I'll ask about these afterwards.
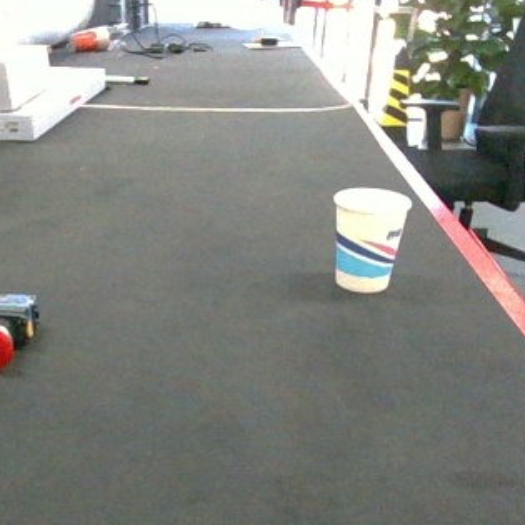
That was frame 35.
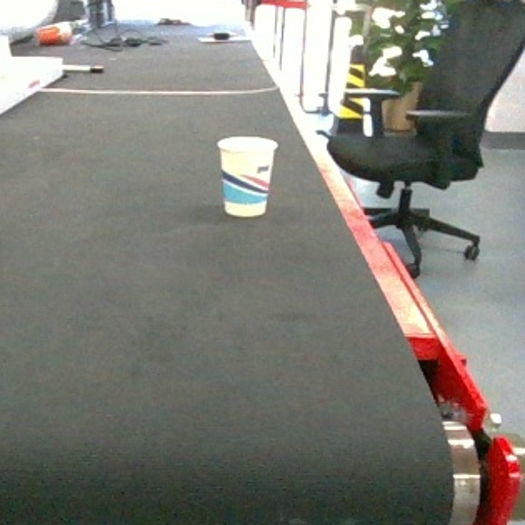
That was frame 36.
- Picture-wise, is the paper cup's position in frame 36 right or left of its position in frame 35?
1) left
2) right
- 1)
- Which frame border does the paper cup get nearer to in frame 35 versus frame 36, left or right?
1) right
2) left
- 1)
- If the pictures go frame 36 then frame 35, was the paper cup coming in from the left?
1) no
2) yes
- 2)
